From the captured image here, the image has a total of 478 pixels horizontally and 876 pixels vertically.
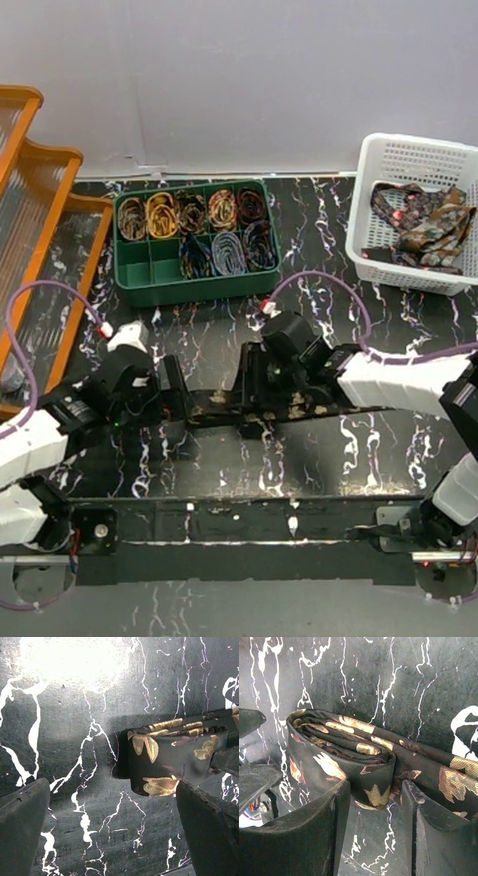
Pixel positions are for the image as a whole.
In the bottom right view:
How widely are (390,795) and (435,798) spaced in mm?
47

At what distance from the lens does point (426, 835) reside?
0.064 m

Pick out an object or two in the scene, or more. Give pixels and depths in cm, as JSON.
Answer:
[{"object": "small loose coil", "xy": [344, 751], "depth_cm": 15.4}]

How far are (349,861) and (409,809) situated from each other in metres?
0.200

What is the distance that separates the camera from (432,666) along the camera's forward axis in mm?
119

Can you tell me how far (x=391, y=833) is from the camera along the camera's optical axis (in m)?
0.195

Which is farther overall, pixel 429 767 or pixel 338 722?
pixel 338 722

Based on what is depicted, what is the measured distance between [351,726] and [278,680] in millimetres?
109

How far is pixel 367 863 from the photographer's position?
0.243m

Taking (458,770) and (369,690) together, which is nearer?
(458,770)

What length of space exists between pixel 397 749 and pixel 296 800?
0.204 metres

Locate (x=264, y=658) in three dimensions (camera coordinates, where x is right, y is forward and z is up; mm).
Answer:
(-94, 231, 99)

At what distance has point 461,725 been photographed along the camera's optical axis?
0.119 metres

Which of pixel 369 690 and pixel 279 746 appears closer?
pixel 369 690

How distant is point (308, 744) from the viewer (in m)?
0.156

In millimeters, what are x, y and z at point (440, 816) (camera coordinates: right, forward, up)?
(31, 79, -23)

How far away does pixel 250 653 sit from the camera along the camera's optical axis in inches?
9.67

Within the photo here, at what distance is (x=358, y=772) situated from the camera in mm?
138
